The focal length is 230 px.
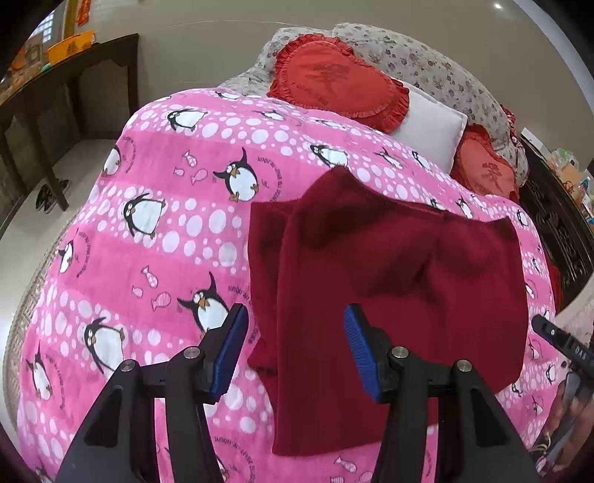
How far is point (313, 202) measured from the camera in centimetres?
17.3

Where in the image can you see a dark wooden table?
(56, 93)

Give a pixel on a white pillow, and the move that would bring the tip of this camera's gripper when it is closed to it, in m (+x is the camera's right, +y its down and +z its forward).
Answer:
(427, 130), offset (0.417, -0.414, 0.441)

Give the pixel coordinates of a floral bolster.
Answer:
[427,63]

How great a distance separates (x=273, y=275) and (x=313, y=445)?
0.14 m

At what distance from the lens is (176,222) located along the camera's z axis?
0.687 ft

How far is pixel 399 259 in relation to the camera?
187 mm

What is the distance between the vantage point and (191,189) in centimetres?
22.1

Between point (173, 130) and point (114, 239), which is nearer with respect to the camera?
point (114, 239)

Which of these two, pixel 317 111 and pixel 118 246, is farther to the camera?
pixel 317 111

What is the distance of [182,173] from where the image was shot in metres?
0.22

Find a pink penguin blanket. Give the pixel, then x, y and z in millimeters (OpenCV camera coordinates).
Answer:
[156, 230], at (-143, -19, 201)

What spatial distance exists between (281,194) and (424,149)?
608 mm

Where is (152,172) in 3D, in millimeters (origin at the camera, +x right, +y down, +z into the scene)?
(-167, -88, 215)

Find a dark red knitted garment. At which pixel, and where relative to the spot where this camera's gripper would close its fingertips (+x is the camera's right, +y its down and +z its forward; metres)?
(390,282), offset (0.086, -0.004, 0.066)

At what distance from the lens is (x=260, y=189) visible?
227 millimetres

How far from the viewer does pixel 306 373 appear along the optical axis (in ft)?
0.52

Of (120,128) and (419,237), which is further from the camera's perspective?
(120,128)

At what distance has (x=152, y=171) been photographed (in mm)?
215

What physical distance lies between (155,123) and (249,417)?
0.33 metres

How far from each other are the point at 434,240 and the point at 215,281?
0.701 ft

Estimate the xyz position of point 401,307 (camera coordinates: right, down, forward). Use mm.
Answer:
(103, 57, 203)
